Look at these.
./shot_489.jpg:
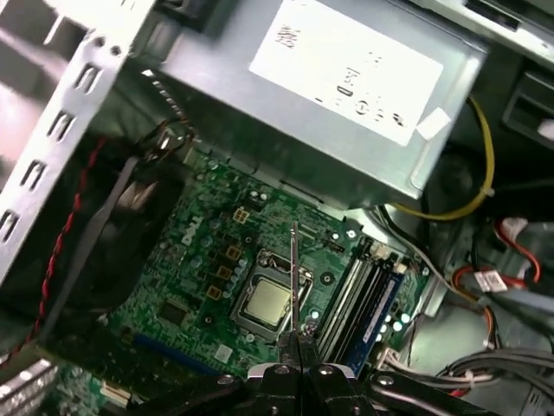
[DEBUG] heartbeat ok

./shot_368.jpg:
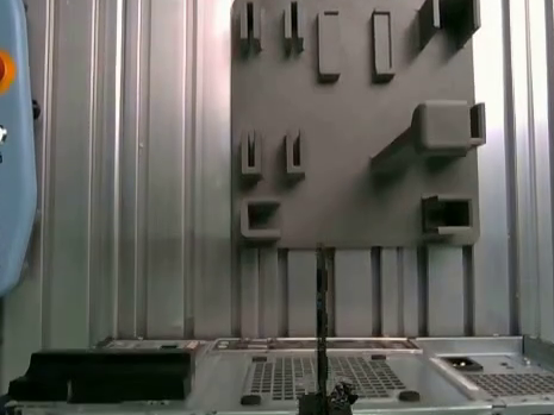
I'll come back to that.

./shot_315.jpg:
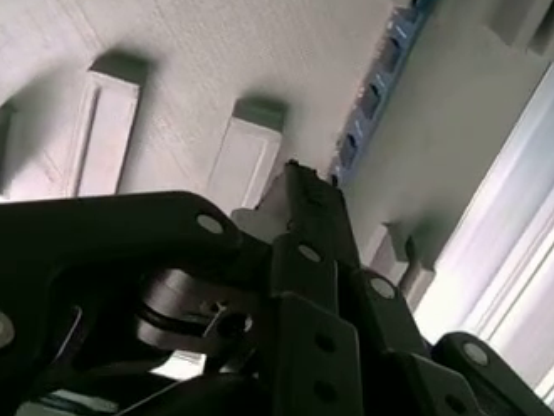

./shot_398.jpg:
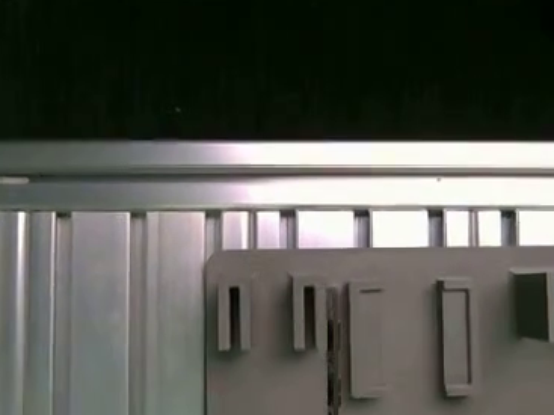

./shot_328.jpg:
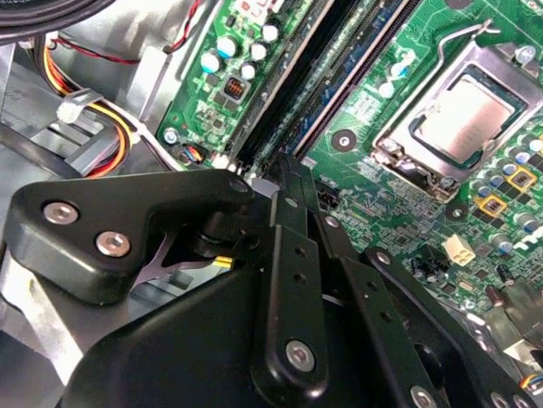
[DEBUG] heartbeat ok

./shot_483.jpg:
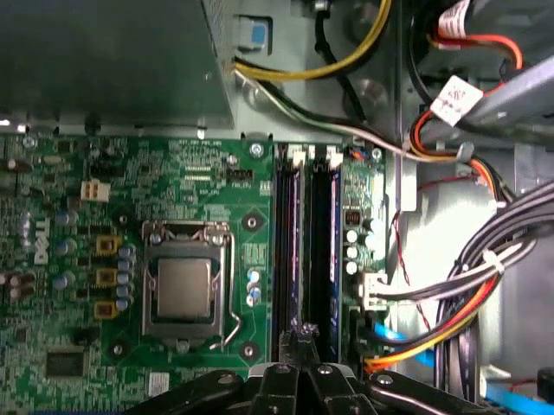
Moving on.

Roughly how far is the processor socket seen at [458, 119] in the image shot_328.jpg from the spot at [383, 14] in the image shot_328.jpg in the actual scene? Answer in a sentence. The estimated distance from the spot at [383, 14] in the image shot_328.jpg to the processor socket seen at [458, 119] in the image shot_328.jpg is 58 mm.
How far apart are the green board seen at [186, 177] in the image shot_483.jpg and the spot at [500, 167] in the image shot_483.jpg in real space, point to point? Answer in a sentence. The distance of the green board seen at [186, 177] in the image shot_483.jpg from the spot at [500, 167] in the image shot_483.jpg is about 181 mm.
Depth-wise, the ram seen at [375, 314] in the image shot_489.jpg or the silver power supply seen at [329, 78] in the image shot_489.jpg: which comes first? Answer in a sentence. When the ram seen at [375, 314] in the image shot_489.jpg and the silver power supply seen at [329, 78] in the image shot_489.jpg are compared by distance to the camera, the closer is the silver power supply.
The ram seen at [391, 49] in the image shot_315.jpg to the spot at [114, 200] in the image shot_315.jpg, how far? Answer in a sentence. A straight line from the ram seen at [391, 49] in the image shot_315.jpg to the spot at [114, 200] in the image shot_315.jpg would be 113 mm long.
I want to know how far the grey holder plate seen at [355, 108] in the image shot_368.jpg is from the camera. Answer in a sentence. Seen from the camera, the grey holder plate seen at [355, 108] in the image shot_368.jpg lies at a depth of 401 mm.
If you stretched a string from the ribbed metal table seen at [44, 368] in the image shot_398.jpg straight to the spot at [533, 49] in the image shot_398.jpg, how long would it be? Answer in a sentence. In the real scene, the ribbed metal table seen at [44, 368] in the image shot_398.jpg and the spot at [533, 49] in the image shot_398.jpg are separated by 1114 mm, point to point.
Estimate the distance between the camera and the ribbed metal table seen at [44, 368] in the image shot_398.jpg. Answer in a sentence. From where the picture was taken, the ribbed metal table seen at [44, 368] in the image shot_398.jpg is about 309 mm away.
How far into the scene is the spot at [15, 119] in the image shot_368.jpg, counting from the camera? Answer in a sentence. The spot at [15, 119] in the image shot_368.jpg has a depth from the camera of 366 mm.
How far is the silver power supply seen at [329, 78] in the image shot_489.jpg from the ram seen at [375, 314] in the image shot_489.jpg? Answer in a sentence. A straight line from the silver power supply seen at [329, 78] in the image shot_489.jpg to the ram seen at [375, 314] in the image shot_489.jpg would be 194 mm long.
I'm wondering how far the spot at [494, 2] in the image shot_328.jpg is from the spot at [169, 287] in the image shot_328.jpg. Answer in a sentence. The 3D distance between the spot at [169, 287] in the image shot_328.jpg and the spot at [494, 2] in the image shot_328.jpg comes to 236 mm.
